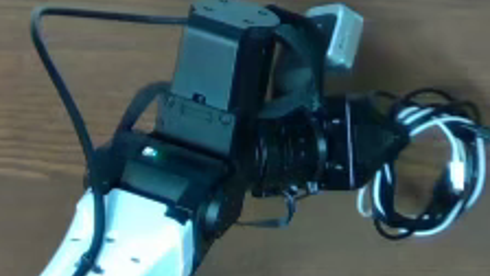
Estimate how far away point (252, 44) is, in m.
0.604
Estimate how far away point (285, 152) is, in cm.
66.7
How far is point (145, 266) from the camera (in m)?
0.526
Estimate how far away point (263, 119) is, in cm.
66.5
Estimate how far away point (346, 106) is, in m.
0.674
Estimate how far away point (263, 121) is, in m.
0.663
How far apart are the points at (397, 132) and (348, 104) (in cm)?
9.5
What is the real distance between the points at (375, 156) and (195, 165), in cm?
20.5
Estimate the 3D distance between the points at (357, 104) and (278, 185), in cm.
7.7
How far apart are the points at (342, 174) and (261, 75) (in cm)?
10.1
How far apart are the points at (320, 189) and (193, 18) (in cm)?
16.9
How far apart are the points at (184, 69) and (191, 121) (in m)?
0.032
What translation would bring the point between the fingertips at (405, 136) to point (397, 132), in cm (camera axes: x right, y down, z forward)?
-0.8, -0.2, -1.7
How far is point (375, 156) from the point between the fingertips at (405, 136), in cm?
4.2
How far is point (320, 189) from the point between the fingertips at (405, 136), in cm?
10.4
